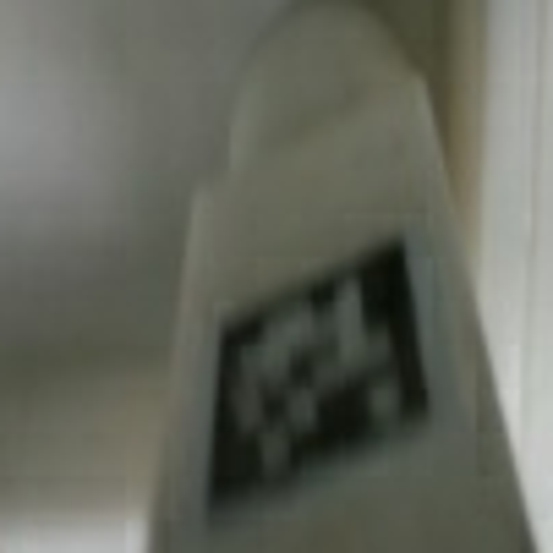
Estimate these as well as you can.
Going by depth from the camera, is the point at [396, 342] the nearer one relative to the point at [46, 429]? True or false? true
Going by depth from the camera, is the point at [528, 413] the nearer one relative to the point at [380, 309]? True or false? false
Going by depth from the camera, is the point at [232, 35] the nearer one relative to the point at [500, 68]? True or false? false
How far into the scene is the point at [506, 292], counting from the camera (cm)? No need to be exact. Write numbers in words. twelve centimetres
